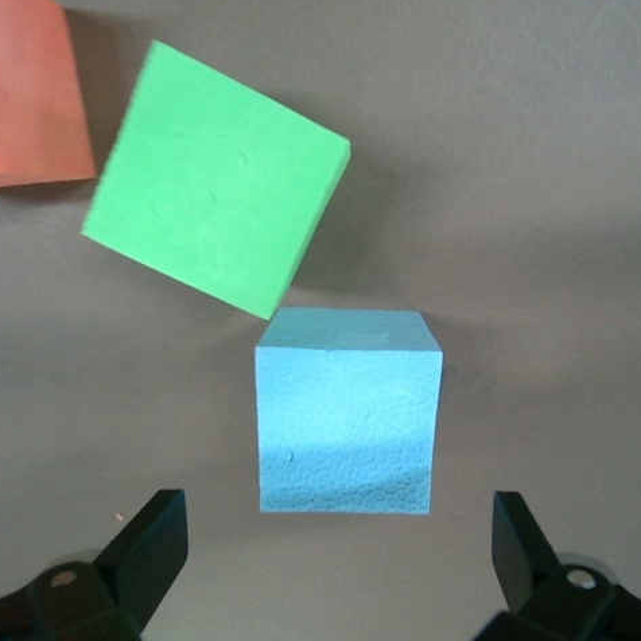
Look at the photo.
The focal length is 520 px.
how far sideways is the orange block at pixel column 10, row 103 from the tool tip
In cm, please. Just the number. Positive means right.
-10.0
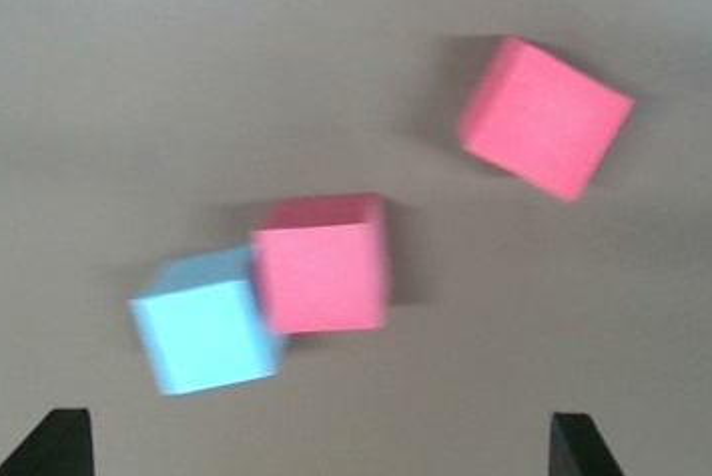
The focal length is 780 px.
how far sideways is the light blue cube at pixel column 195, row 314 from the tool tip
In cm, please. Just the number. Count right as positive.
-8.6
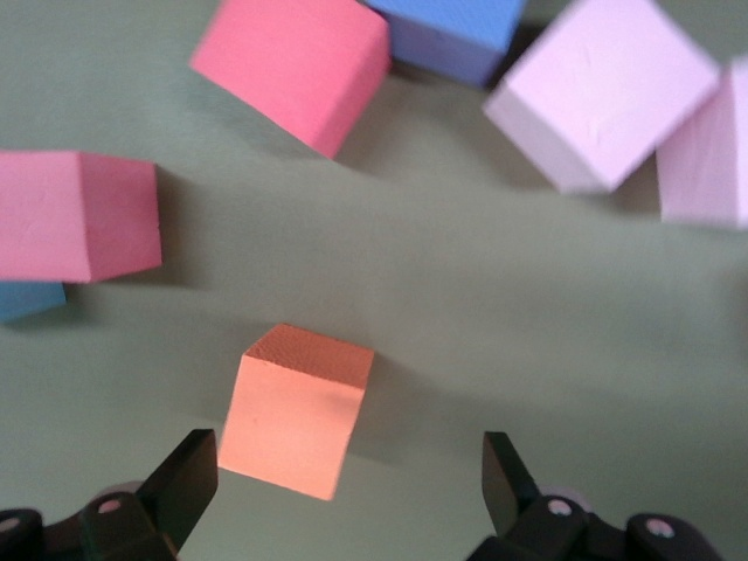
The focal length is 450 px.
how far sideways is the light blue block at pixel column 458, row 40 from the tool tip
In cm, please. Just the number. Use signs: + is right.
4.4
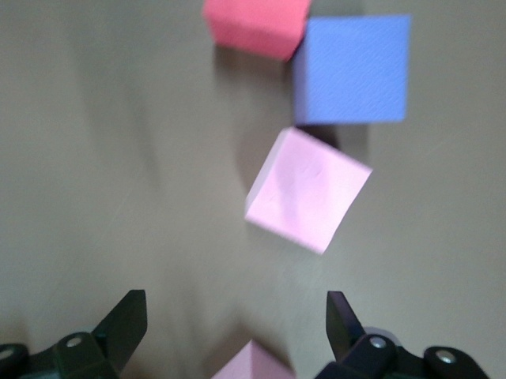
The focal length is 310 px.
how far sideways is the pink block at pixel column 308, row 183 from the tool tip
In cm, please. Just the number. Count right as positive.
4.4
